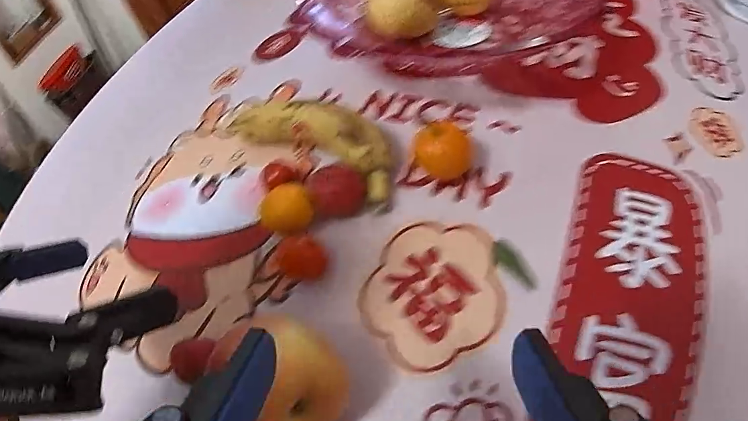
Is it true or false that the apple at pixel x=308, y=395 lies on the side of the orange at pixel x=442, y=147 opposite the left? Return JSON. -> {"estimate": "false"}
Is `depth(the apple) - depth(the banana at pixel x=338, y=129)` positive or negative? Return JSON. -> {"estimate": "negative"}
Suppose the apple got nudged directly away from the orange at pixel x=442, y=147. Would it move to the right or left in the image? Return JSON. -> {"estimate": "left"}
